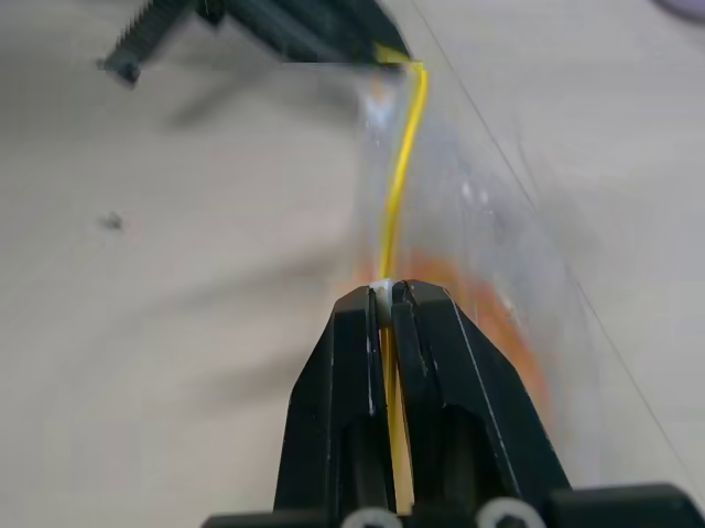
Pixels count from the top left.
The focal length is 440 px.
### whats closer to the camera pixel column 581, row 206 or pixel column 120, row 220
pixel column 120, row 220

### In this picture, how far from the camera is pixel column 252, row 125?
20.3 centimetres

### What distance separates pixel column 402, row 364 from the camera?
6.9 centimetres

### What depth does the camera see pixel column 603, row 276 at?
22.7 centimetres

